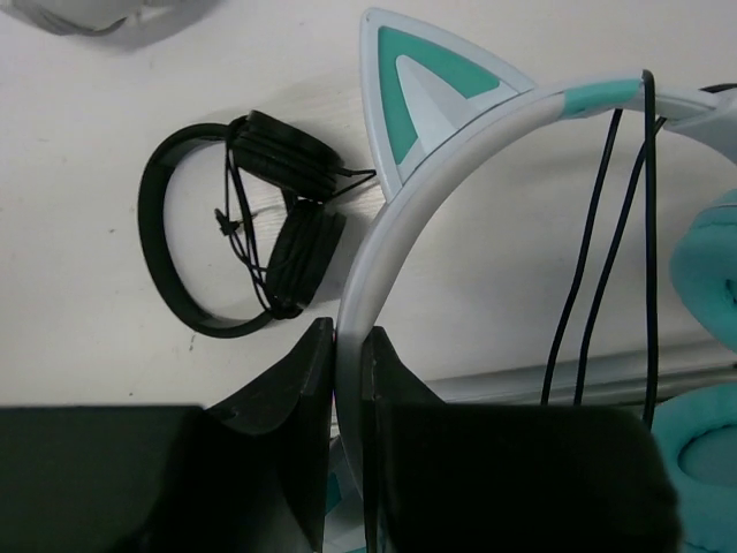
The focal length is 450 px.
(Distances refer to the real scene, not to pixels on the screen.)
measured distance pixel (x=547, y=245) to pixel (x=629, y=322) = 7 cm
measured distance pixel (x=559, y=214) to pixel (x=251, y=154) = 20 cm
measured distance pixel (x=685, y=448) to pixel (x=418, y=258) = 19 cm
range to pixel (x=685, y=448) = 16 cm
